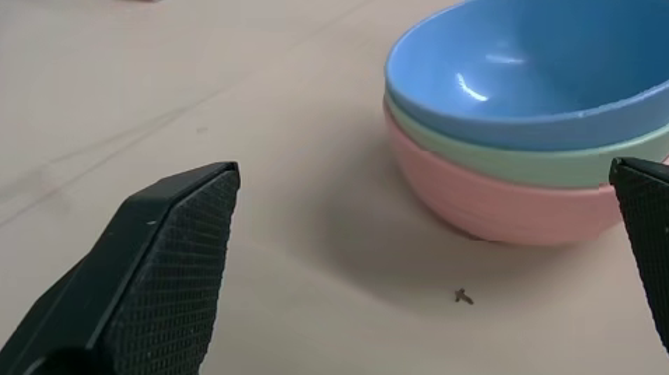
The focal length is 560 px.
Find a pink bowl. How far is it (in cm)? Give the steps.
Pixel: (491, 209)
Edge pixels: (397, 160), (602, 232)
Size in pixels = √((602 − 397)² + (232 − 160)²) = 217 px
Physical size ≈ 9.0 cm
Depth = focal length × physical size ÷ size in pixels = 560 × 9.0 ÷ 217 = 23.2 cm
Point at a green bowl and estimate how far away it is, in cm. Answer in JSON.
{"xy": [575, 170], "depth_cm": 20.1}
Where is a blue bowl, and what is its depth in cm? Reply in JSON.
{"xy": [566, 65], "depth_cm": 29.7}
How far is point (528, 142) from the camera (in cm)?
19.8
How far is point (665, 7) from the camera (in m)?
0.25
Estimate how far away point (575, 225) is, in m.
0.22
